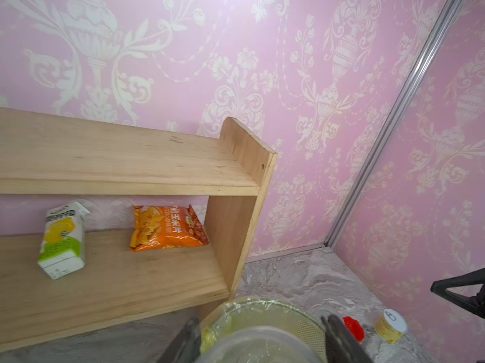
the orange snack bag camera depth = 0.461 m
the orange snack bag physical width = 0.087 m
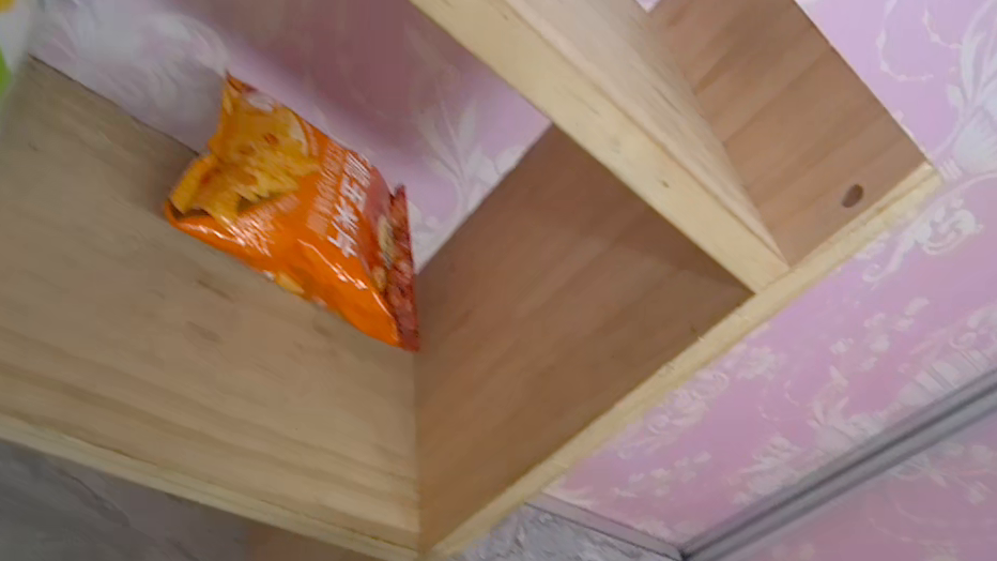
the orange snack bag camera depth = 0.369 m
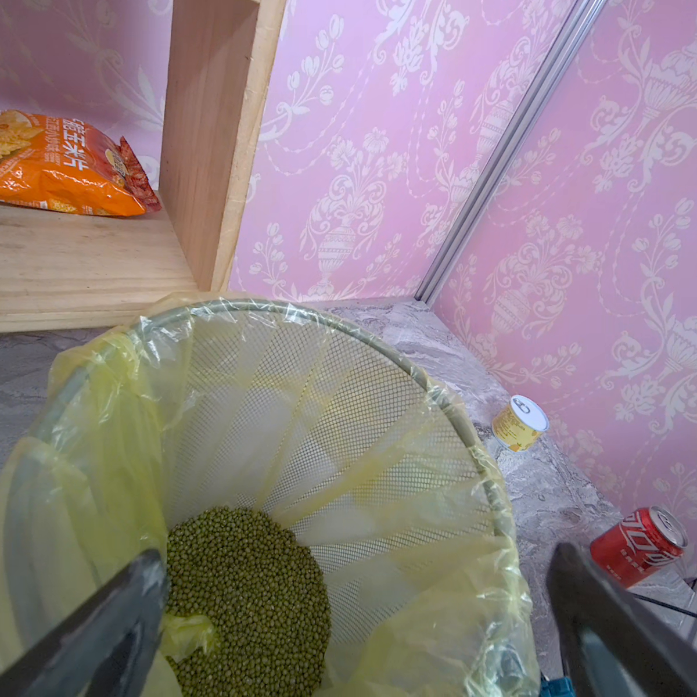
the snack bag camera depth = 0.312 m
